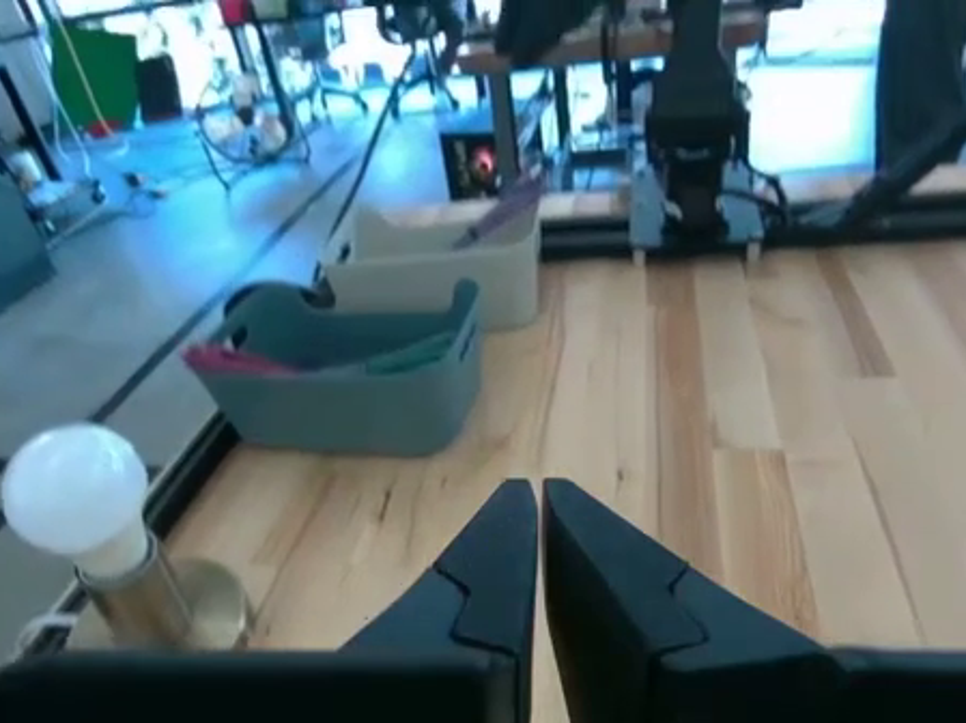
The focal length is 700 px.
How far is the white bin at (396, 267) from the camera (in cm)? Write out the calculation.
Actual size ≈ 18.4 cm
Edges: (323, 272), (536, 267)
Apparent size = √((536 − 323)² + (272 − 267)²) = 213 px
Depth = focal length × actual size ÷ apparent size = 700 × 18.4 ÷ 213 = 60.5 cm
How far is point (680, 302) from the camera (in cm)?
62.9
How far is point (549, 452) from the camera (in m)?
0.492
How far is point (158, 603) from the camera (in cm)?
36.6
